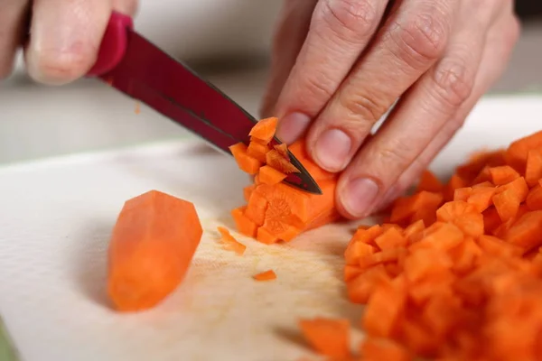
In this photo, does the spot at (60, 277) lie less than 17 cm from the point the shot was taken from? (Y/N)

N

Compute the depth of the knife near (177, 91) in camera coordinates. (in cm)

28.8 cm

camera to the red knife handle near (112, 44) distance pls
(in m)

0.286 m

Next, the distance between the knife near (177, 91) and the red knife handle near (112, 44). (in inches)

1.0 in

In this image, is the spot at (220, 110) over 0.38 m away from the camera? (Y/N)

N

